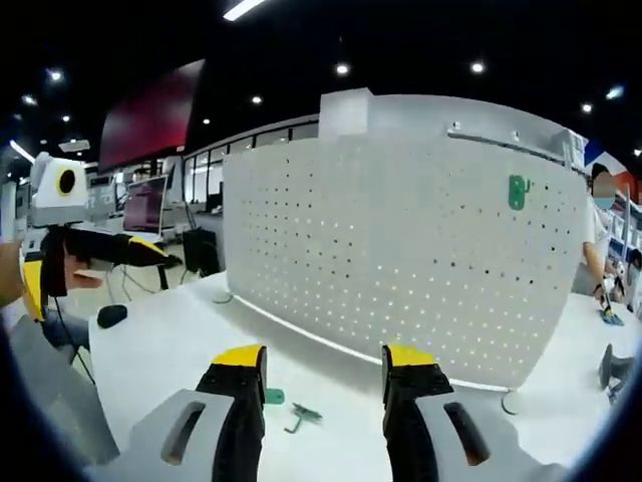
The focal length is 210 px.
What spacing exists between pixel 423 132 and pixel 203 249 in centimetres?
310.6

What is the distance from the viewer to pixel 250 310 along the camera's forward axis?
18.68 inches

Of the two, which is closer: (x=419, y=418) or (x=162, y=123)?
(x=419, y=418)

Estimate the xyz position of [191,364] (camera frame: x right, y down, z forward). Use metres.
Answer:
(-0.230, 0.200, 0.273)

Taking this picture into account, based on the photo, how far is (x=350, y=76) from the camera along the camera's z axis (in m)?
2.330

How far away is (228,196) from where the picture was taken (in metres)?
0.460

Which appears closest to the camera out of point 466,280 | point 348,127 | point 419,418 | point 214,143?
point 419,418

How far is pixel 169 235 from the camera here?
3.540 m

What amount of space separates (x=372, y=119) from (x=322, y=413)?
117.44 inches

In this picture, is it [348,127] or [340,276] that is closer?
[340,276]

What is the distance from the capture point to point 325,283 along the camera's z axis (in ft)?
1.169

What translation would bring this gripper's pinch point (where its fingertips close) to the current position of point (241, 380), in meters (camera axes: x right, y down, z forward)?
(-0.045, -0.003, -0.059)

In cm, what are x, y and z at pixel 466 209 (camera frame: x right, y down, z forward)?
(18.0, -4.9, 22.0)

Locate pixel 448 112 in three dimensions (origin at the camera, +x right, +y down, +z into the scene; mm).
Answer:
(1575, -1709, 1928)

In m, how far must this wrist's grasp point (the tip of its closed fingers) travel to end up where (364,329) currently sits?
0.228

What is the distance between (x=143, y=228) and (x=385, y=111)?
2908mm

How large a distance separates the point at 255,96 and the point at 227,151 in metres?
2.444

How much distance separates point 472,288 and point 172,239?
4.736 metres

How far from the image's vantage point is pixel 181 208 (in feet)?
13.840

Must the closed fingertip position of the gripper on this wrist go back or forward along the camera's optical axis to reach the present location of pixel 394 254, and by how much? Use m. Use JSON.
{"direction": "forward", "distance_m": 0.157}

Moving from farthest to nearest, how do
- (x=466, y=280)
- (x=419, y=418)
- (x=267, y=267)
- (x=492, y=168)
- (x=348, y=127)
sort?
(x=348, y=127) > (x=267, y=267) > (x=466, y=280) > (x=492, y=168) > (x=419, y=418)

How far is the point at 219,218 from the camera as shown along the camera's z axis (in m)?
2.278

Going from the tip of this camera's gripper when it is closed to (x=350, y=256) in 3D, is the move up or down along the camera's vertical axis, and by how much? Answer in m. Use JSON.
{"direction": "up", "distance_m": 0.043}

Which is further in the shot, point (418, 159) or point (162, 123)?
point (162, 123)

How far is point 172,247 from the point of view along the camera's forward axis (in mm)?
3452

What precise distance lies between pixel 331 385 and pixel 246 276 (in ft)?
1.020

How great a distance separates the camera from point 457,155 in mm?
212
